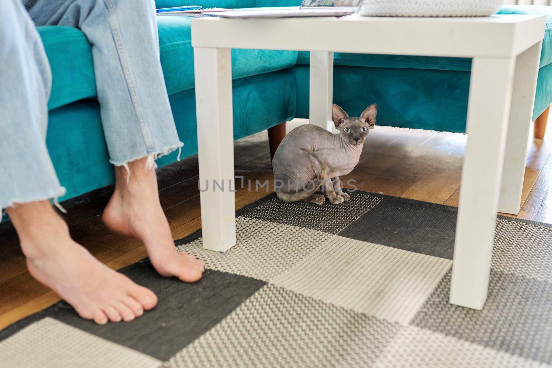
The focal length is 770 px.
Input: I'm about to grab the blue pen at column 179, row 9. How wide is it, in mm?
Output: approx. 10 millimeters
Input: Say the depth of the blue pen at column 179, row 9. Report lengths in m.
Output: approx. 1.721 meters
